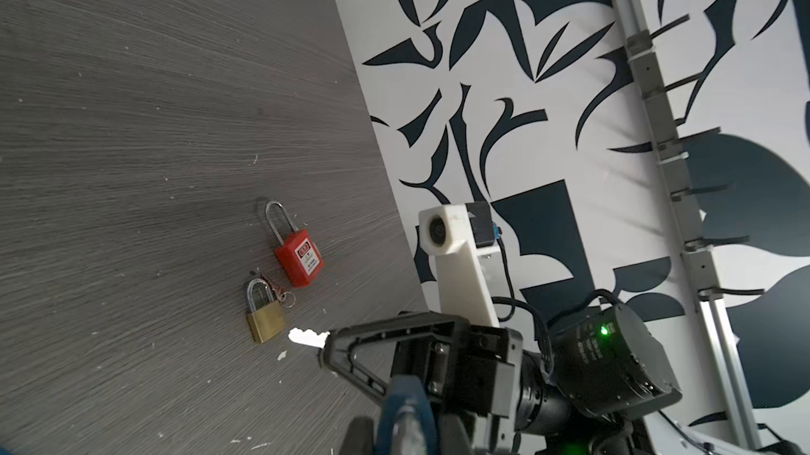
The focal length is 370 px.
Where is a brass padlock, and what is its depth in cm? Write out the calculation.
Position in the image: (263, 309)
Edge pixels: (253, 278), (273, 336)
Span in pixels = sqrt((273 - 253)**2 + (336 - 278)**2) = 61 px
True span ~ 5.4 cm
Distance = focal length * true span / span in pixels = 370 * 5.4 / 61 = 32.8 cm
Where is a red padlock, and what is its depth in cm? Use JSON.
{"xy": [297, 253], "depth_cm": 38.9}
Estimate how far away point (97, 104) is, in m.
0.27
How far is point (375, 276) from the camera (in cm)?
56.5
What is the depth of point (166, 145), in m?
0.31
